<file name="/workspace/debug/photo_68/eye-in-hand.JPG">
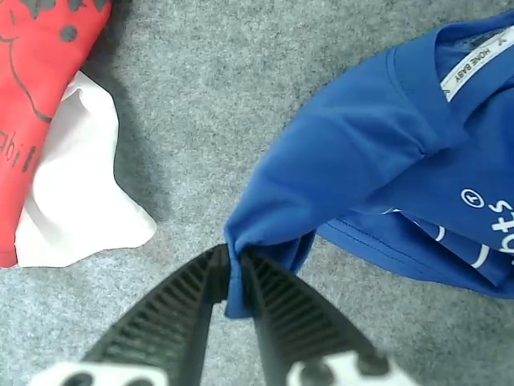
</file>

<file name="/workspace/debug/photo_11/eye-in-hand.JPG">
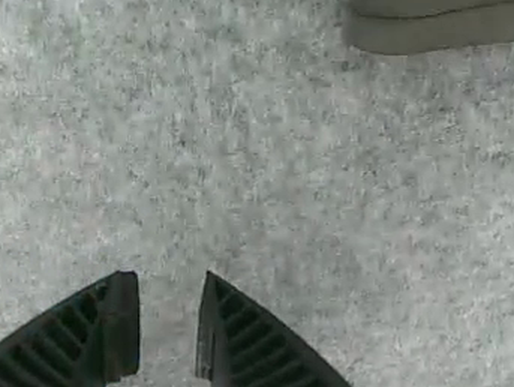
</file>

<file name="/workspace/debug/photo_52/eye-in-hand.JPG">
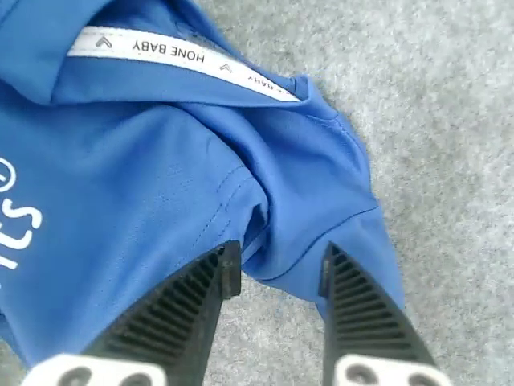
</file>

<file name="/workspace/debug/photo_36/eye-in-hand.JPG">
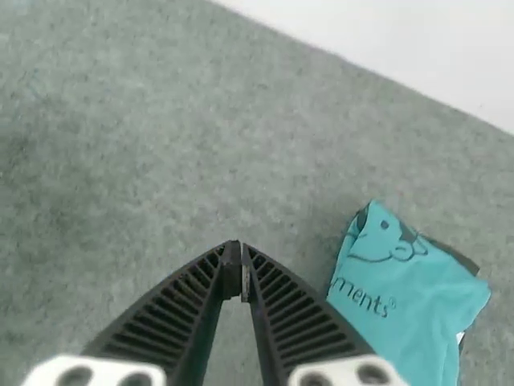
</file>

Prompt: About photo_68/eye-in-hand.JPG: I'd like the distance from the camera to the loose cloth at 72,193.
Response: around 9.2 inches

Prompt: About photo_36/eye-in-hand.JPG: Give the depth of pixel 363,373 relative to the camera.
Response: around 2.9 inches

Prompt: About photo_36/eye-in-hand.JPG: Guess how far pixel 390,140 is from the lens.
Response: around 18.4 inches

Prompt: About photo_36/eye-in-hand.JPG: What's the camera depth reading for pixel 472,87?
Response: around 19.1 inches

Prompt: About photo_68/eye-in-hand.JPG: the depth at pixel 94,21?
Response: around 8.5 inches

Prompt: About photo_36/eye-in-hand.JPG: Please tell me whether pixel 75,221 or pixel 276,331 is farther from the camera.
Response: pixel 75,221

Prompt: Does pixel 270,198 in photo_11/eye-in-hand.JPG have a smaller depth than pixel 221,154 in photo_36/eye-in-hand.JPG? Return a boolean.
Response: true

